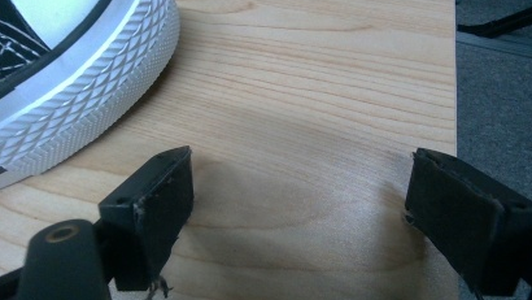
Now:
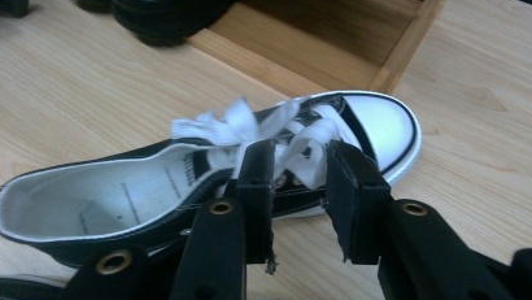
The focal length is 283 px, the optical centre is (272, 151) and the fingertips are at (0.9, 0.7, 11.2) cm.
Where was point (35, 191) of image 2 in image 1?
out of view
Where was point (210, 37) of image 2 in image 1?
out of view
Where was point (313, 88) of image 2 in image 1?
out of view
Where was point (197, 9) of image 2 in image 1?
out of view
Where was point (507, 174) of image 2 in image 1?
[361, 34]
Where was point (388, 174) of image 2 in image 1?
[80, 52]
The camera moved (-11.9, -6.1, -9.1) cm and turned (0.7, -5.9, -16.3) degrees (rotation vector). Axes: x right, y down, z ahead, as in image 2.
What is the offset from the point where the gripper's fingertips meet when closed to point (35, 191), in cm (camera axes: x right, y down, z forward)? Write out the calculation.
Match in image 1: out of view, so can't triangulate
Depth by eye ≈ 14.2 cm
Right of the camera = (x - centre x) × depth / focal length = (35 - 272) × 14.2 / 283 = -11.9 cm
Down from the camera = (y - centre y) × depth / focal length = (191 - 151) × 14.2 / 283 = 2.0 cm
Offset = (right, down, depth) - fingertips = (-11.9, 2.0, 14.2) - (0.9, 0.7, 11.2) = (-12.8, 1.3, 3.0) cm
Between the fingers? no
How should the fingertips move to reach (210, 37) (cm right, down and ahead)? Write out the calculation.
Match in image 1: out of view, so can't triangulate
Depth by eye ≈ 28.5 cm
Right of the camera = (x - centre x) × depth / focal length = (210 - 272) × 28.5 / 283 = -6.2 cm
Down from the camera = (y - centre y) × depth / focal length = (37 - 151) × 28.5 / 283 = -11.5 cm
Offset = (right, down, depth) - fingertips = (-6.2, -11.5, 28.5) - (0.9, 0.7, 11.2) = (-7.1, -12.2, 17.3) cm
Between the fingers? no
